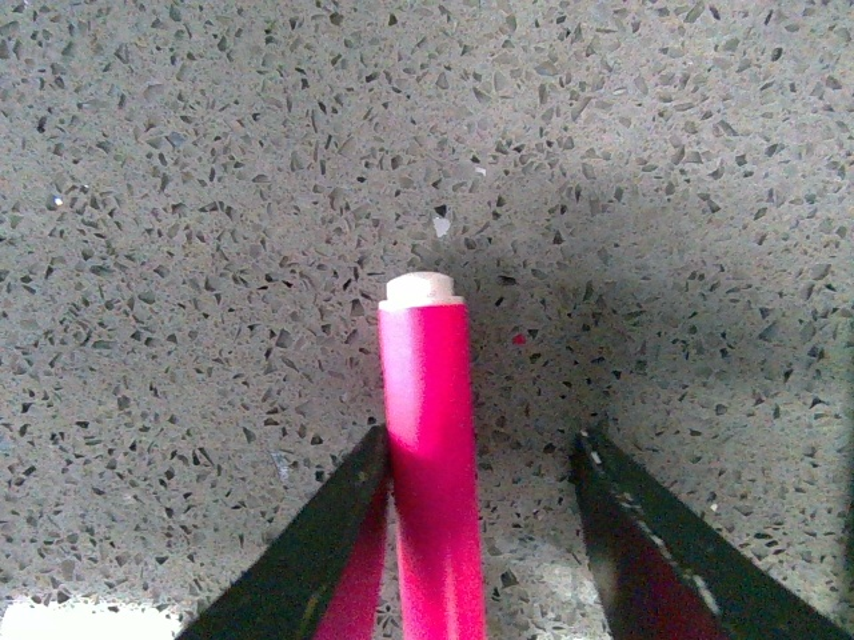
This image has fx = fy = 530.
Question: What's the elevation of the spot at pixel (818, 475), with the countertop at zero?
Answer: 0.0 inches

